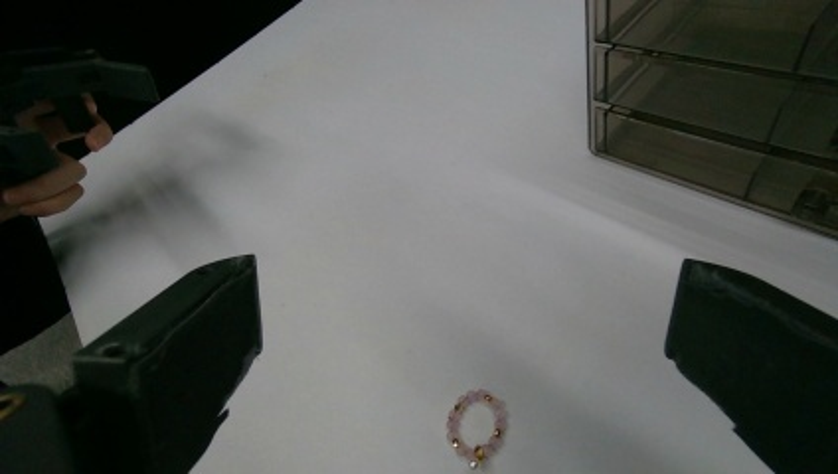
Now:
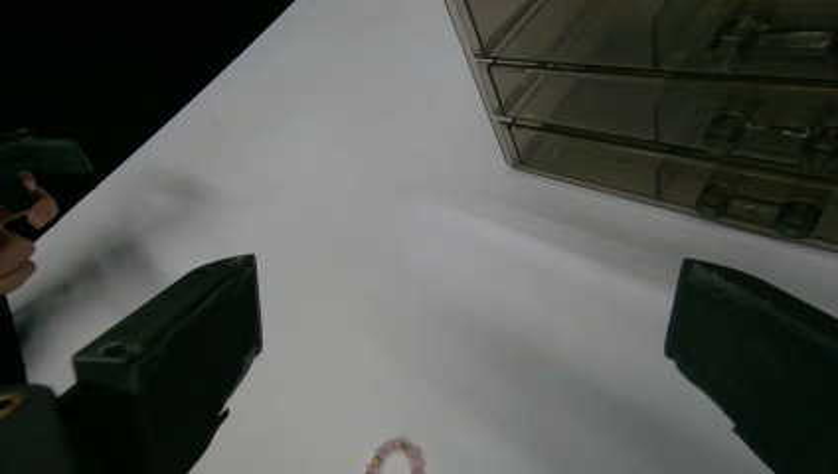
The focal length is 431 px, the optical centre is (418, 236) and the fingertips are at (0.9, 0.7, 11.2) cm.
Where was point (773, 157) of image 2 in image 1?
out of view
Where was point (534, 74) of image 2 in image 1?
[641, 60]
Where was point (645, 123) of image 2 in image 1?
[756, 123]
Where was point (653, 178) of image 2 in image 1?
[746, 179]
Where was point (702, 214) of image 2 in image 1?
[796, 218]
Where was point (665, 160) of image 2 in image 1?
[764, 162]
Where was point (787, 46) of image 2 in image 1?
out of view
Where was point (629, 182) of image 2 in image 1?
[718, 180]
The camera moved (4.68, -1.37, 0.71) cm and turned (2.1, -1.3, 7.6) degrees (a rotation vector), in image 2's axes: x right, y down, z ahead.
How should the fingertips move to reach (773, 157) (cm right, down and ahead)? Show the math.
In image 1: out of view, so can't triangulate
Estimated depth ≈ 13.9 cm
Right of the camera ≈ 11.6 cm
Down from the camera ≈ -2.6 cm
Offset = (right, down, depth) - fingertips = (11.6, -2.6, 13.9) - (0.9, 0.7, 11.2) = (10.7, -3.3, 2.7) cm
Between the fingers? no
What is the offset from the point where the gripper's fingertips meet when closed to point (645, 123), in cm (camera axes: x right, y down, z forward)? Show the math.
In image 1: (756, 123)
Lens distortion: small
With the camera's turn undone = (756, 123) rotated by (-2.1, 1.3, -7.6) degrees = (751, 93)
Shift in x = 751 - 645 = 106 px
Pixels from centre = 751 - 418 = 333 px
Depth = (focal length · move right - pixels from centre · move ahead) / shift = (431 · 4.68 - 333 · 0.71) / 106 = (2017.08 - 236.43) / 106 = 1780.65 / 106 = 16.8 cm
Right of the camera = (x - centre x) · depth / focal length = (645 - 418) · 16.8 / 431 = 8.8 cm
Down from the camera = (y - centre y) · depth / focal length = (123 - 236) · 16.8 / 431 = -4.4 cm
Offset = (right, down, depth) - fingertips = (8.8, -4.4, 16.8) - (0.9, 0.7, 11.2) = (7.9, -5.1, 5.6) cm
Between the fingers? no
